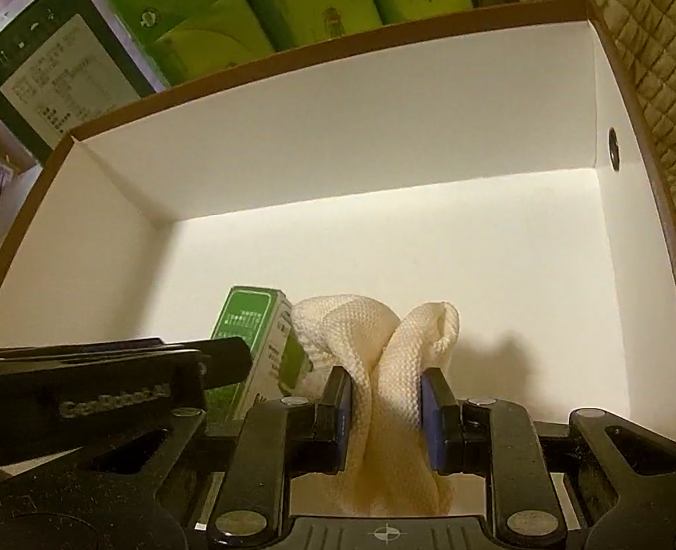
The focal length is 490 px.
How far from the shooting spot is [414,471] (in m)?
0.126

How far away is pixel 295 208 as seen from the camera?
13.55 inches

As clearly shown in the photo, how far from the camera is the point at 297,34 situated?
1.101ft

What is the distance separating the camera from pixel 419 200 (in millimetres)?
306

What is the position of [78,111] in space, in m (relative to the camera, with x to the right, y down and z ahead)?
(-0.233, -0.141, 0.382)

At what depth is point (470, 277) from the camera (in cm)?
26.6

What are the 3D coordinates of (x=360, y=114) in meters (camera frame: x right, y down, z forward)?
(0.012, -0.088, 0.265)

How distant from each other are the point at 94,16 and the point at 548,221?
0.395 metres

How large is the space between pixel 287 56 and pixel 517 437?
0.730 feet

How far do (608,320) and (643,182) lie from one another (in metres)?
0.096

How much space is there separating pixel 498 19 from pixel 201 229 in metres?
0.263

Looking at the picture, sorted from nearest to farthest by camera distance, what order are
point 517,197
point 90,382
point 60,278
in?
point 90,382 → point 517,197 → point 60,278

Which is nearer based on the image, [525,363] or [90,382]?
[90,382]

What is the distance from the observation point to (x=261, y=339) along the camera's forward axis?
0.228m

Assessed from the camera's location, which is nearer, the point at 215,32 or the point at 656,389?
the point at 656,389

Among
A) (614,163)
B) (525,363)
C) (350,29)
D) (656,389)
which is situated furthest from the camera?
(350,29)

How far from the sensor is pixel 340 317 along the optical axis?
0.148 m

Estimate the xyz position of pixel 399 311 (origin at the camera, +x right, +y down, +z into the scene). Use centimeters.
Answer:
(3.4, 2.0, 27.3)

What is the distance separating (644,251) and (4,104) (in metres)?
0.447

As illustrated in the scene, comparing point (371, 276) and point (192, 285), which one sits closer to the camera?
point (371, 276)

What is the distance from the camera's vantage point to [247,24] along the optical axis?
1.043 ft

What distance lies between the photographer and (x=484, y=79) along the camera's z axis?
228 millimetres

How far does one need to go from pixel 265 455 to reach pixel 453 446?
3.9cm
